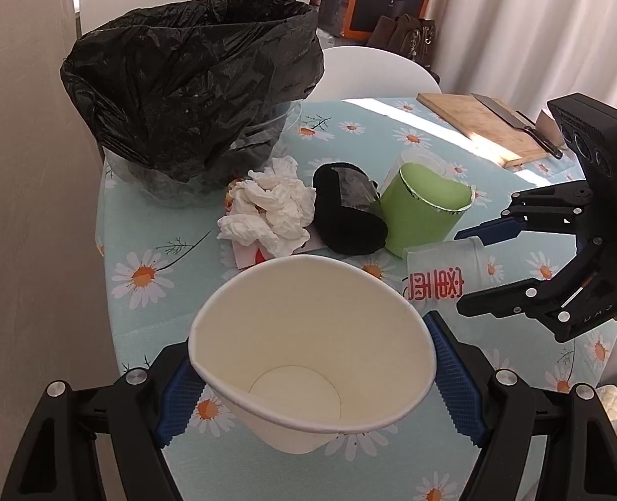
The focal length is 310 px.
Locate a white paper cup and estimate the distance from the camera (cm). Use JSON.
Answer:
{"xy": [316, 355], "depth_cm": 13.7}

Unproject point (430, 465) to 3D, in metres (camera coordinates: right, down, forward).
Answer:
(0.087, 0.159, 0.169)

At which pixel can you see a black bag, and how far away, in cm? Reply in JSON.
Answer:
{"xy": [192, 81], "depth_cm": 17.8}

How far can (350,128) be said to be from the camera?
1.440ft

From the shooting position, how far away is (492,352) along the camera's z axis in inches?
9.12

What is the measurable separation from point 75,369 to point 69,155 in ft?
1.894

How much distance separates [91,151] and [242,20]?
867mm

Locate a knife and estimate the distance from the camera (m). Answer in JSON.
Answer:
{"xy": [515, 121], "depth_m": 0.566}

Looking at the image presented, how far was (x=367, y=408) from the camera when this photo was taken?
0.113 meters

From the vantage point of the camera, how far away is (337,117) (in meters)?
0.459

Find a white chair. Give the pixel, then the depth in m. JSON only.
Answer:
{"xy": [371, 66], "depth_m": 0.573}

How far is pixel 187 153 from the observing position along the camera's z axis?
216 millimetres

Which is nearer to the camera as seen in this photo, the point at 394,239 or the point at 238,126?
the point at 238,126

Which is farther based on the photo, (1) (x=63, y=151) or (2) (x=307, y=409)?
(1) (x=63, y=151)

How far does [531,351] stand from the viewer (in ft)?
0.763

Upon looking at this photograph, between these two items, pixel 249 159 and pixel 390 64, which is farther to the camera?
pixel 390 64

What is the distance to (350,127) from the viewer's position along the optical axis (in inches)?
17.37

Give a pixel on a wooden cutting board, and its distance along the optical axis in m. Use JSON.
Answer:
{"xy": [485, 126], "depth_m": 0.510}

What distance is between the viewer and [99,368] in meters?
0.521

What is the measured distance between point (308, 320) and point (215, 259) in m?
0.163

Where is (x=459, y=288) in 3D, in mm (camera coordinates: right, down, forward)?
(96, 25, 179)

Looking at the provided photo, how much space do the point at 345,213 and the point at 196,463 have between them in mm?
221
